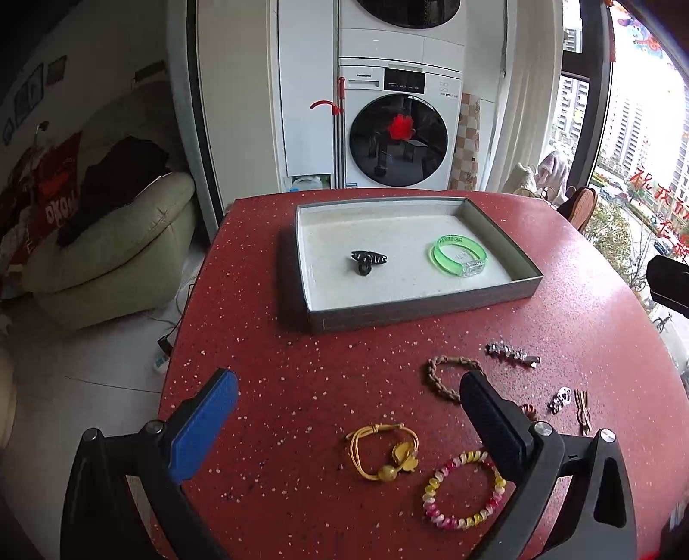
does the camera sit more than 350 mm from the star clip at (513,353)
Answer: no
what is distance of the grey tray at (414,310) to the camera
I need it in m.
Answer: 0.255 m
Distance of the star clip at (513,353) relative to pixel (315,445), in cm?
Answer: 20.6 cm
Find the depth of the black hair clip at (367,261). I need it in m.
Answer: 0.310 m
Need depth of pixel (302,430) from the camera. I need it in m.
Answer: 0.192 m
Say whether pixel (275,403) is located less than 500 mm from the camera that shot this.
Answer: yes
